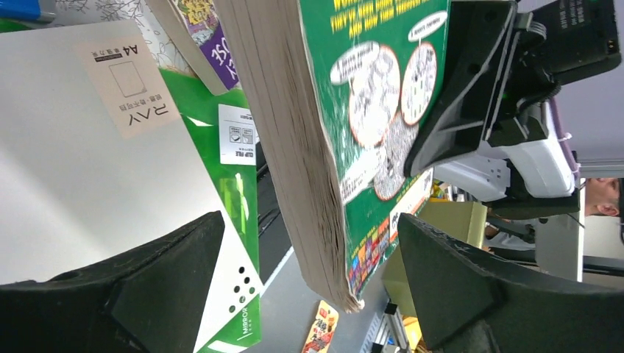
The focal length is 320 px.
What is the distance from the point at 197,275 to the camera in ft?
0.383

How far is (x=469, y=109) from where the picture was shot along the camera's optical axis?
0.221 m

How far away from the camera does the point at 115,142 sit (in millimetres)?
264

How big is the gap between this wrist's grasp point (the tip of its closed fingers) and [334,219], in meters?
0.013

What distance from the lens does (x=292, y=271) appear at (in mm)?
483

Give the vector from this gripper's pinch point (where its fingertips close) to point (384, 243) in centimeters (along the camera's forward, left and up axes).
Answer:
(4.9, -4.7, -2.1)

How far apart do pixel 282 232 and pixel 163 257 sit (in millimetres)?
376

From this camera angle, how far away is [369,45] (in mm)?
129

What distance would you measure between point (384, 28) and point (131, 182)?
0.799 ft

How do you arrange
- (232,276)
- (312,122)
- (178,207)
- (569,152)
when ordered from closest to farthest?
(312,122) → (178,207) → (232,276) → (569,152)

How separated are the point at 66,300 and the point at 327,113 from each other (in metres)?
0.093

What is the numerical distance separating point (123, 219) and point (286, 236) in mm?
242

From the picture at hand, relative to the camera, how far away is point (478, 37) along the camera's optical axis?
0.203m

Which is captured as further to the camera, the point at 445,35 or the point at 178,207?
the point at 178,207

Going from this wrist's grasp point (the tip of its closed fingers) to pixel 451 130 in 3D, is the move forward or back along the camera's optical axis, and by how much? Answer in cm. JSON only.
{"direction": "forward", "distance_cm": 6.1}

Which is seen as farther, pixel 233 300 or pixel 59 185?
pixel 233 300

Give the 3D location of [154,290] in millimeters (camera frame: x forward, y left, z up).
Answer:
(86, 44, -30)

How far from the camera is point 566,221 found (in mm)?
880

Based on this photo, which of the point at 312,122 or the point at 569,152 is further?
the point at 569,152

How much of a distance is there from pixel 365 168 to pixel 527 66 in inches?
8.40

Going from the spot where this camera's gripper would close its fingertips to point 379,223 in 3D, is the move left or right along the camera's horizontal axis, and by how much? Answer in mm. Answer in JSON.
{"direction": "right", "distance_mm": 41}

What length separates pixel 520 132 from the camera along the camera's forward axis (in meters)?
0.310

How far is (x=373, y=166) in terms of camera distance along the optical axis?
0.525 ft

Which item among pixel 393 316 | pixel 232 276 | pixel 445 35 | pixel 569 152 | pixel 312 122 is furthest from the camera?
pixel 393 316

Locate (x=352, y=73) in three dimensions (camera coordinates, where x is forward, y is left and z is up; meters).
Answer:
(0.125, -0.016, 0.042)

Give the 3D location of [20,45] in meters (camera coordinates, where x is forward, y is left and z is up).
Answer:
(0.220, 0.205, 0.095)

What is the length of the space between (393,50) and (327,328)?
51.6 centimetres
